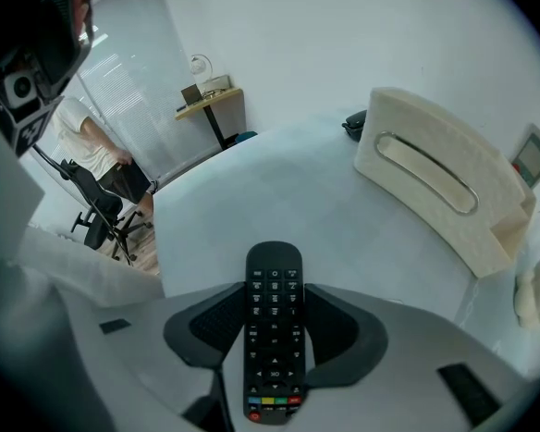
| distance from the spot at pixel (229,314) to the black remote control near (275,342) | 4.3cm |
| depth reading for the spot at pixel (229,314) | 7.7cm |
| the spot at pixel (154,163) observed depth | 154.5cm |
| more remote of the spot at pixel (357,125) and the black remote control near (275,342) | the spot at pixel (357,125) |
